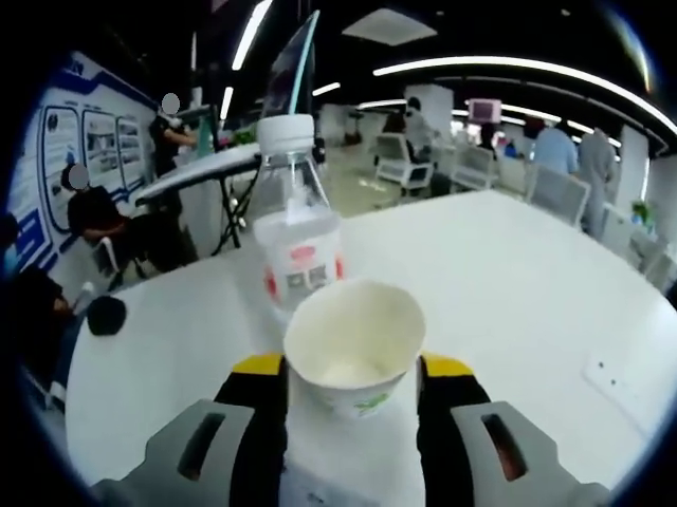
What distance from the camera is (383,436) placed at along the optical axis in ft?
0.39

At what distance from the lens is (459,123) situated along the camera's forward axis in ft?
12.67

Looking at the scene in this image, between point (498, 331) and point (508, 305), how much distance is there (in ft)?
0.16

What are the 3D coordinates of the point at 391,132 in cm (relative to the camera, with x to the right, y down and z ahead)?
(43.8, -130.7, 203.6)

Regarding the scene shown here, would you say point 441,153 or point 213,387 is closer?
point 213,387

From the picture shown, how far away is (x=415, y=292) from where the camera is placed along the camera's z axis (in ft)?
0.81

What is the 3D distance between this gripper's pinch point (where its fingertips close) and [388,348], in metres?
0.02

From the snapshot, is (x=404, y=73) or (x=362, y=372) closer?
(x=362, y=372)

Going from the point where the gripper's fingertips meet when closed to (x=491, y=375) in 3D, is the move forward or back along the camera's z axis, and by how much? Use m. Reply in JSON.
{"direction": "forward", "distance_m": 0.020}

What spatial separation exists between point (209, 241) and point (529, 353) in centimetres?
176.6

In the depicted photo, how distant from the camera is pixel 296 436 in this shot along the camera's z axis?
0.12 meters

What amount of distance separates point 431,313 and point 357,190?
3.19 m

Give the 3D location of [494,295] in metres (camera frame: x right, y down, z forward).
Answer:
(0.180, 0.046, 0.235)

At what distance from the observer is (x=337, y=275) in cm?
14.5

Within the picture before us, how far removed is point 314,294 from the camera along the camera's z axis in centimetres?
12.9

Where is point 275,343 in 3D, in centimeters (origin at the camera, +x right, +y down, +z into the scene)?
(-6.8, 7.9, 18.9)

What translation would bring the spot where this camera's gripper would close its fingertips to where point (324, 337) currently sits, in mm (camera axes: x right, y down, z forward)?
(-27, -5, 8)

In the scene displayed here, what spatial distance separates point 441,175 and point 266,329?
2630 millimetres

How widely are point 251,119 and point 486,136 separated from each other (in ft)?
14.10

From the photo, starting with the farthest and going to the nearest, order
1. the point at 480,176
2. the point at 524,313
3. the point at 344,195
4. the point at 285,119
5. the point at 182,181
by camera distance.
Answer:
1. the point at 344,195
2. the point at 480,176
3. the point at 182,181
4. the point at 524,313
5. the point at 285,119

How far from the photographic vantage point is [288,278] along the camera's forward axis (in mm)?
127

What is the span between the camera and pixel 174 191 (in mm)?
232

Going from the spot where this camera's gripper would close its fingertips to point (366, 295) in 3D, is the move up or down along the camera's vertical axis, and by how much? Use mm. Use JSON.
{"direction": "up", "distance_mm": 33}

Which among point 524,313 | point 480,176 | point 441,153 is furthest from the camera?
point 441,153

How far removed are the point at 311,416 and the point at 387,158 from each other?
2399 millimetres

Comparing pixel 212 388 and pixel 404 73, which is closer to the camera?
pixel 212 388

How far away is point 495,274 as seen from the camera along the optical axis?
0.887 feet
